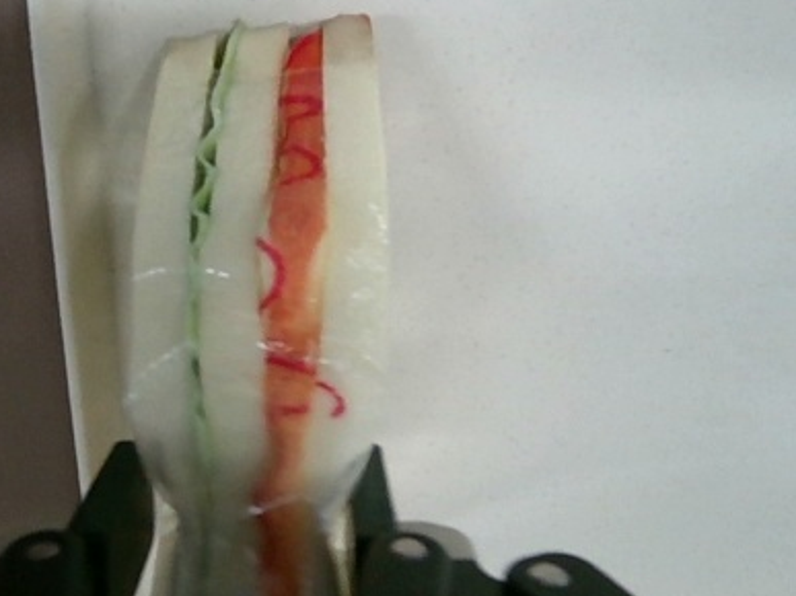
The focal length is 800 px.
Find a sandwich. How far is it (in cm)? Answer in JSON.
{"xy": [251, 257], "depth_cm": 13.6}
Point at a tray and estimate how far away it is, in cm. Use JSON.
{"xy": [636, 95], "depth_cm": 20.1}
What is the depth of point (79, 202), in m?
0.197
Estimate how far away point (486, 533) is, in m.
0.242
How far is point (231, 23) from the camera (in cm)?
18.7
